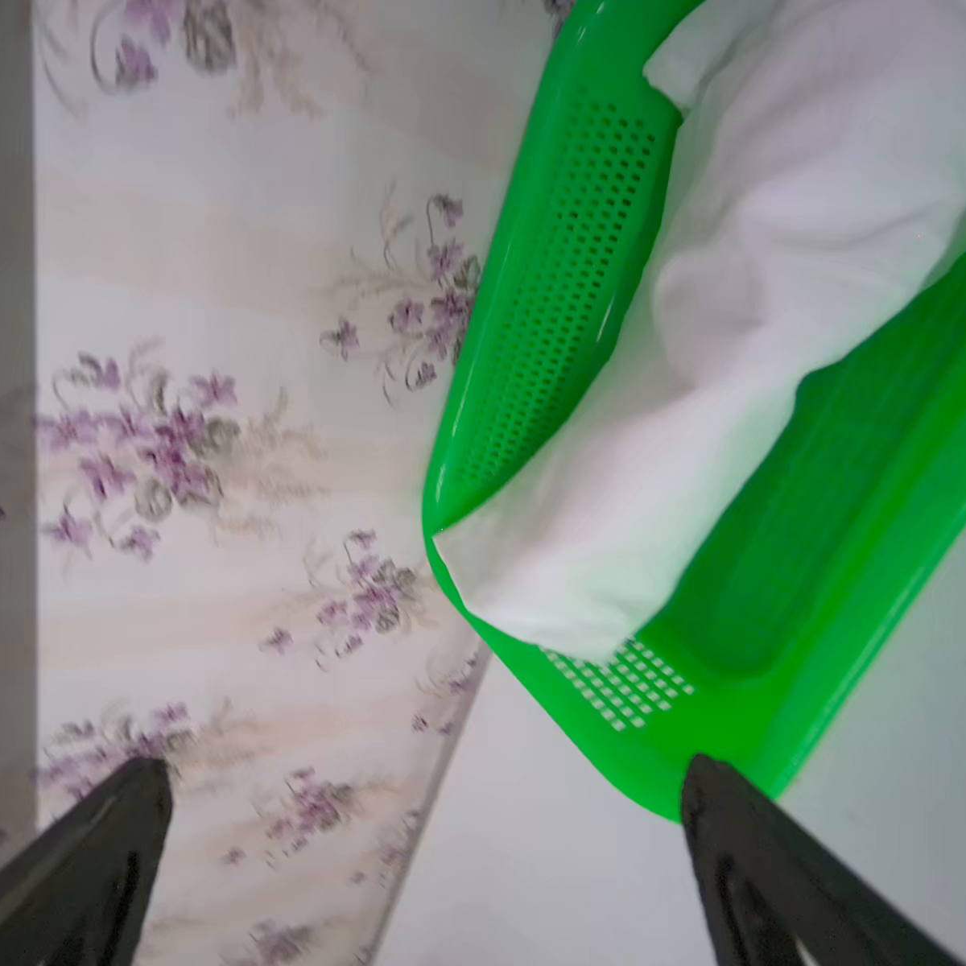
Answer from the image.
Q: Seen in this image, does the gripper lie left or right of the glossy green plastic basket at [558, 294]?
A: Left
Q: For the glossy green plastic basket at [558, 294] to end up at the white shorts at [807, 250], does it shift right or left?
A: Right
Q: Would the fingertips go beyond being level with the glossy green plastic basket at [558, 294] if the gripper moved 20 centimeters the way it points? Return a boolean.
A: False
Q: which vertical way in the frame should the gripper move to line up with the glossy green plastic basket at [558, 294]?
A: Up
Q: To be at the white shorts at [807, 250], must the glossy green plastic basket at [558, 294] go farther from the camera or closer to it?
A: Closer
